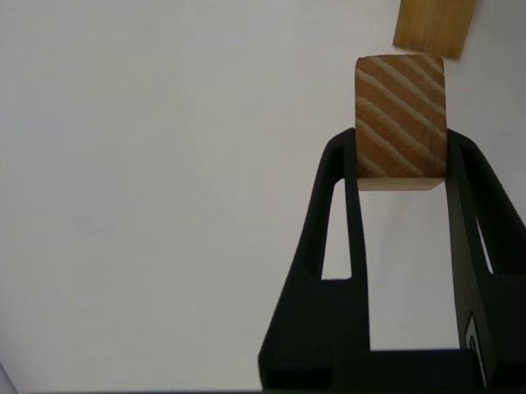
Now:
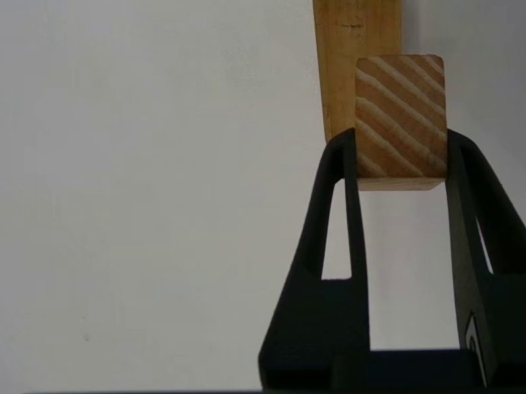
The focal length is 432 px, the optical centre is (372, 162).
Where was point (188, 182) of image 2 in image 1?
[233, 73]
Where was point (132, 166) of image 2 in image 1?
[183, 46]
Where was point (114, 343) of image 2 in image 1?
[109, 229]
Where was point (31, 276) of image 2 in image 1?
[46, 142]
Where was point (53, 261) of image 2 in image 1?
[74, 131]
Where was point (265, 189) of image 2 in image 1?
[306, 95]
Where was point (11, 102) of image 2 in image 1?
out of view
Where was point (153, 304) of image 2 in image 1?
[160, 195]
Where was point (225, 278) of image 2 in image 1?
[240, 180]
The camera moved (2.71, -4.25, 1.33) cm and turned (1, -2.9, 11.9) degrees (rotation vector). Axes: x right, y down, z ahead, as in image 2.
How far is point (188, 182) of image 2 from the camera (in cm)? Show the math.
In image 1: (233, 73)
Lens distortion: small
With the camera's turn undone = (233, 73) rotated by (-1, 2.9, -11.9) degrees = (243, 110)
Shift in y = 110 - 182 = -72 px
Pixels from centre = 110 - 162 = -52 px
Depth = (focal length * move down - pixels from centre * move ahead) / shift = (432 * (-4.25) - (-52) * 1.33) / (-72) = (-1836 - (-69.16)) / (-72) = -1766.84 / (-72) = 24.5 cm
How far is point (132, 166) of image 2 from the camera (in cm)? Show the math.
In image 1: (183, 46)
Lens distortion: small
With the camera's turn undone = (183, 46) rotated by (-1, 2.9, -11.9) degrees = (191, 95)
Shift in y = 95 - 166 = -71 px
Pixels from centre = 95 - 162 = -67 px
Depth = (focal length * move down - pixels from centre * move ahead) / shift = (432 * (-4.25) - (-67) * 1.33) / (-71) = (-1836 - (-89.11)) / (-71) = -1746.89 / (-71) = 24.6 cm
